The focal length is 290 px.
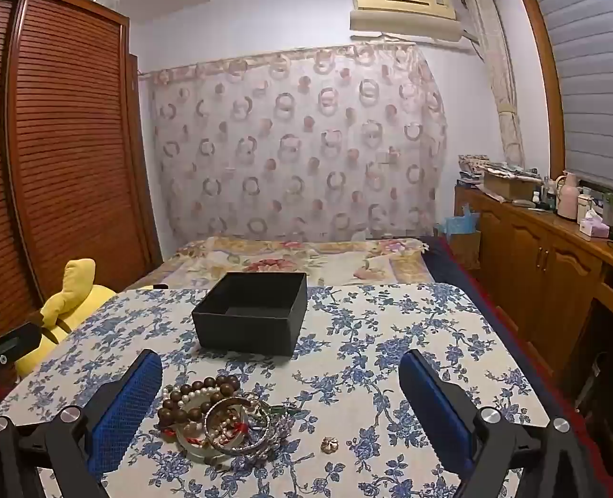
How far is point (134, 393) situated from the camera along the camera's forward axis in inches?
3.03

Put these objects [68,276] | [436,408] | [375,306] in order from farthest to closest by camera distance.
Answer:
[68,276] > [375,306] > [436,408]

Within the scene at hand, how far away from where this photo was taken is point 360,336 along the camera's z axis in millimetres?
375

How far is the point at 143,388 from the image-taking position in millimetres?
83

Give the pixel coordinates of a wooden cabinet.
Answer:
[557, 259]

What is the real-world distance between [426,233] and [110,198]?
2165mm

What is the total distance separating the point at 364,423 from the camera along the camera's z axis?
0.239 metres

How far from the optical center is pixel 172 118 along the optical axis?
204.4 centimetres

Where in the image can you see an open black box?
[251, 313]

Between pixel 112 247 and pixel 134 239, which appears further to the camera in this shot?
pixel 134 239

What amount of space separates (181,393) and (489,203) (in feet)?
6.371

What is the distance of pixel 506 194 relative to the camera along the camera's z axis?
1.434m

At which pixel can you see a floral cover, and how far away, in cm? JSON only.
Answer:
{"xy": [306, 256], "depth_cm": 144.8}

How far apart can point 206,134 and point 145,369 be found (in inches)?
91.90

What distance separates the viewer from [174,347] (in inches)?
14.20

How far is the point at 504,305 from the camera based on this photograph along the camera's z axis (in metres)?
1.429

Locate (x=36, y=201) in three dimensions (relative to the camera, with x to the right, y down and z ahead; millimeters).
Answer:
(-900, -188, 664)

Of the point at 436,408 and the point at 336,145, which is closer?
the point at 436,408

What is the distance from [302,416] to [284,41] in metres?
2.396

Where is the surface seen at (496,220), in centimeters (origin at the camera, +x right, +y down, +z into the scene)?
(118.0, -20.0, 153.4)
